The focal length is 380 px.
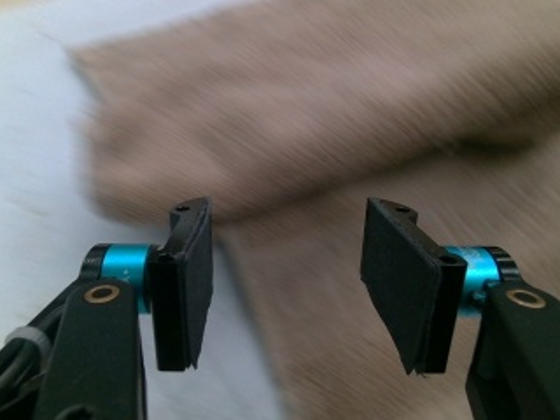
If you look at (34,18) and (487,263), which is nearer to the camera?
(487,263)

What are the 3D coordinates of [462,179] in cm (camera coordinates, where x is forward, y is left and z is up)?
(22.2, -10.3, 1.7)

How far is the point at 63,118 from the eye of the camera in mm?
219

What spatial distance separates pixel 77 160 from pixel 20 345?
0.164 meters

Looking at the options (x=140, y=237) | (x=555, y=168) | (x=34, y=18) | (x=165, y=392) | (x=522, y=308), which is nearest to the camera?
(x=522, y=308)

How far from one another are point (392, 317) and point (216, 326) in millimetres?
89

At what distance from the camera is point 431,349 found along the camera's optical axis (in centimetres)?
7.7

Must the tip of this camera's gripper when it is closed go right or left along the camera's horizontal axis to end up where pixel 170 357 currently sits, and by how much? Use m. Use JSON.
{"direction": "left", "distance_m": 0.024}

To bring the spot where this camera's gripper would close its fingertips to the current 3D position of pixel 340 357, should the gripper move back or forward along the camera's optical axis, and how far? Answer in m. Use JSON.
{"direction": "forward", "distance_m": 0.045}

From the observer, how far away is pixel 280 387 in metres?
0.149

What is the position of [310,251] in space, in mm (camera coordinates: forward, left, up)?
(185, -14, -20)

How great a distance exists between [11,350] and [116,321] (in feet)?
0.060

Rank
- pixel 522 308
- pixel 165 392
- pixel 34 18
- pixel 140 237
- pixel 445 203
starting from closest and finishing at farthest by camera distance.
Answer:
pixel 522 308, pixel 165 392, pixel 140 237, pixel 445 203, pixel 34 18

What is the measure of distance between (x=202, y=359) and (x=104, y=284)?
93mm

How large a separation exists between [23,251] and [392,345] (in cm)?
17.0

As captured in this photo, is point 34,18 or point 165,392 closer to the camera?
point 165,392

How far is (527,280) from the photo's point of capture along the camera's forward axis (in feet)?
0.633

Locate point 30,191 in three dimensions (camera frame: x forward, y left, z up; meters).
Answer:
(0.186, 0.128, 0.009)

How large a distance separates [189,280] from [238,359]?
0.087 metres

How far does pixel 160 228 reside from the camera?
0.183 m

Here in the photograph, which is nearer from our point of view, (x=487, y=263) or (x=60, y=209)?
(x=487, y=263)

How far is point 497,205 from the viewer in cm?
21.8

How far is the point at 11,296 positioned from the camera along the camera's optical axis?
15.4cm

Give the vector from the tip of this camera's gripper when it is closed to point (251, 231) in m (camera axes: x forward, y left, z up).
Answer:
(0.072, 0.016, -0.003)

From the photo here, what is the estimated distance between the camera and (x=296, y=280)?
0.576 feet

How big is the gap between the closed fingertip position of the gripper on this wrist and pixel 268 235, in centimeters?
7.3

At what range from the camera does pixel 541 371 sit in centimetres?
5.6
